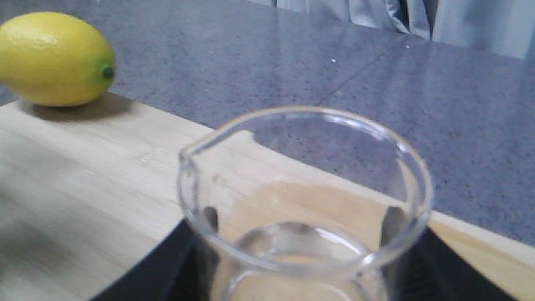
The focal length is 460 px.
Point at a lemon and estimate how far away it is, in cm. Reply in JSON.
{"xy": [58, 61], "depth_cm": 29.6}
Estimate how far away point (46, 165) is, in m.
0.271
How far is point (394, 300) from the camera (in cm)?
10.3
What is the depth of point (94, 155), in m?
0.282
